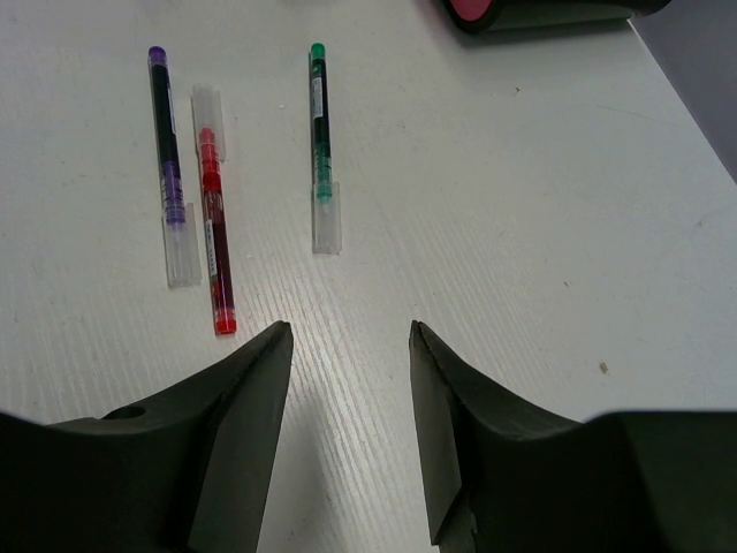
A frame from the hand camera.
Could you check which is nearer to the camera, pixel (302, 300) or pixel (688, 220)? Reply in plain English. In the comparison between pixel (302, 300) and pixel (688, 220), the closer to the camera is pixel (302, 300).
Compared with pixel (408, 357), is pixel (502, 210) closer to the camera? no
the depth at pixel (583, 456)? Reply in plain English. From the viewpoint of this photo, pixel (583, 456) is 1.5 inches away.
